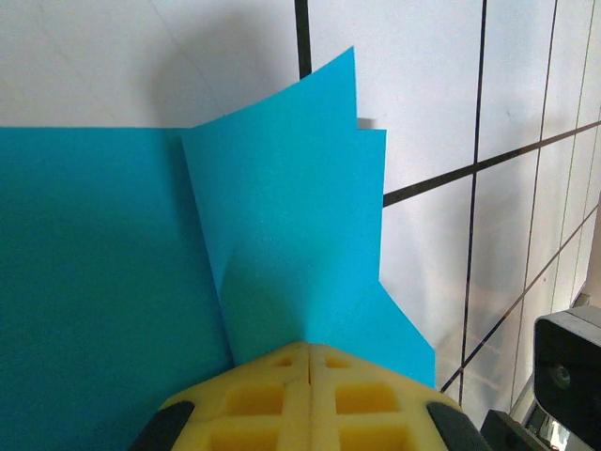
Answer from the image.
I want the one farther from the camera, the spot at 582,211 or the spot at 225,217. Tell me briefly.

The spot at 582,211.

How far from the camera would you say the spot at 159,339 is (cm)? Round it. Tell me briefly.

Close to 7 centimeters.

How far away does the spot at 17,149 sit from the point where this was shot (cm)? Round it. Tell me briefly.

Estimated at 5 centimeters.

How far is it from the spot at 225,217 over to the spot at 582,211 (cm)? Round it. Tell me briefly.

About 43 centimeters.

Along the viewing direction, how far away is the spot at 390,126 (cm)? Round it. Tell me briefly.

11 centimeters.

How far does the spot at 159,339 sit from the spot at 390,126 (cm)? Round it. Tell me briefly.

Around 8 centimeters.

depth of the spot at 350,406
[cm] Round it. Tell me briefly.

Depth: 7 centimeters.

How much distance separates the camera from the spot at 100,185 (cm)? Round it. Tell me briefly.

6 centimeters from the camera.

